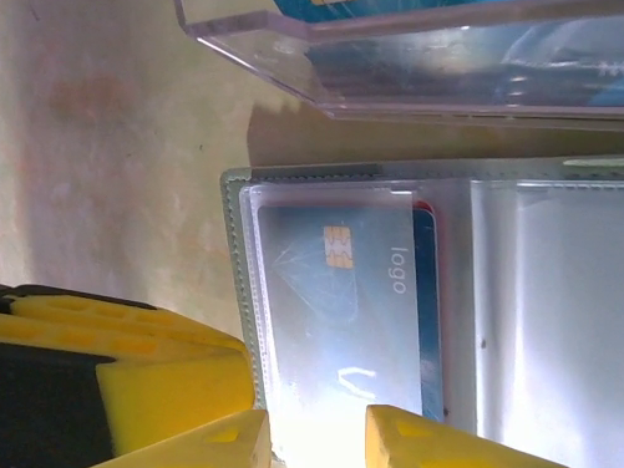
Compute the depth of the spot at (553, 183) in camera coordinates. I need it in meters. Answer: The camera is 0.095 m from the spot at (553, 183).
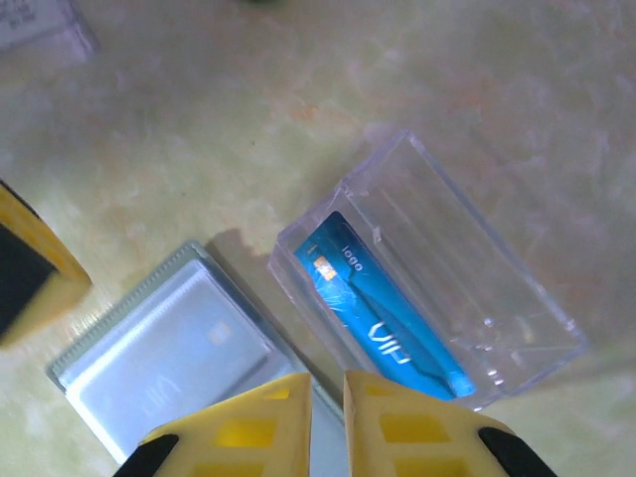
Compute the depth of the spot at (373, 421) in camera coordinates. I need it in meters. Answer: The camera is 0.067 m from the spot at (373, 421).
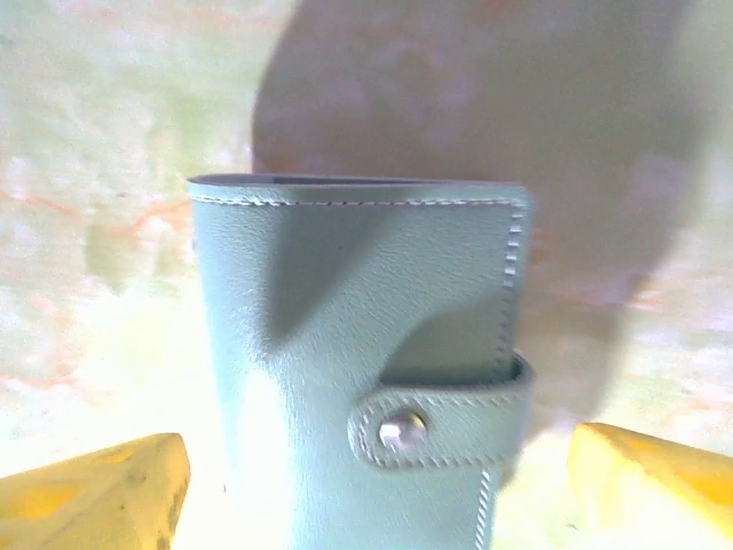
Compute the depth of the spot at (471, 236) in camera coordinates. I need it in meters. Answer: The camera is 0.089 m from the spot at (471, 236).
